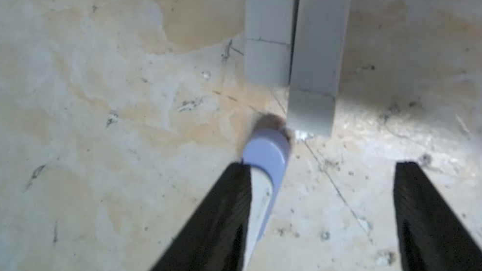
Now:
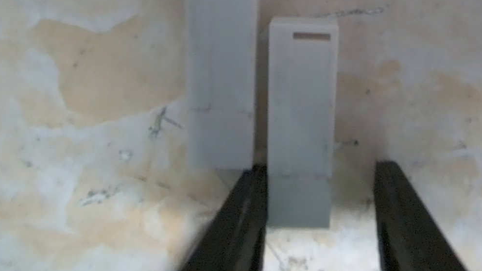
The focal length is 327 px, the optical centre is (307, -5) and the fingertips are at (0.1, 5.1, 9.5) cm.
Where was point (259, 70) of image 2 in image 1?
[295, 12]
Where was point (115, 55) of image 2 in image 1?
[198, 1]
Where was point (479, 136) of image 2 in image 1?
[477, 63]
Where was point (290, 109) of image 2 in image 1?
[317, 37]
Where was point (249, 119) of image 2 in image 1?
[288, 49]
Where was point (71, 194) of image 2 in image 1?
[171, 103]
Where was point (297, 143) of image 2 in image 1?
[315, 67]
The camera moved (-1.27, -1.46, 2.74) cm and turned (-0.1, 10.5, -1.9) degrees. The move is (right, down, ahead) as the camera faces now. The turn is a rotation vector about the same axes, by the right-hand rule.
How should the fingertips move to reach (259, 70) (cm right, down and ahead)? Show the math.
In image 1: (295, 12)
Lens distortion: small
With the camera's turn undone = (295, 12) rotated by (0.1, -10.5, 1.9) degrees = (233, 10)
Parallax in y = 10 - 70 = -60 px
Pixels from centre = 10 - (-5) = 15 px
Depth = (focal length * move down - pixels from centre * move ahead) / parallax = (327 * (-1.46) - 15 * 2.74) / (-60) = (-477.42 - 41.1) / (-60) = -518.52 / (-60) = 8.6 cm
Right of the camera ≈ -1.3 cm
Down from the camera ≈ 1.8 cm
Offset = (right, down, depth) - fingertips = (-1.3, 1.8, 8.6) - (0.1, 5.1, 9.5) = (-1.4, -3.3, -0.9) cm
Between the fingers? no
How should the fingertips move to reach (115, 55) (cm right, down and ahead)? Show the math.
In image 1: (198, 1)
Lens distortion: small
With the camera's turn undone = (198, 1) rotated by (0.1, -10.5, 1.9) degrees = (126, -4)
Parallax in y = -4 - 55 = -59 px
Pixels from centre = -4 - (-5) = 1 px
Depth = (focal length * move down - pixels from centre * move ahead) / parallax = (327 * (-1.46) - 1 * 2.74) / (-59) = (-477.42 - 2.74) / (-59) = -480.16 / (-59) = 8.1 cm
Right of the camera = (x - centre x) * depth / focal length = (115 - 307) * 8.1 / 327 = -4.8 cm
Down from the camera = (y - centre y) * depth / focal length = (55 - (-5)) * 8.1 / 327 = 1.5 cm
Offset = (right, down, depth) - fingertips = (-4.8, 1.5, 8.1) - (0.1, 5.1, 9.5) = (-4.9, -3.6, -1.4) cm
Between the fingers? no
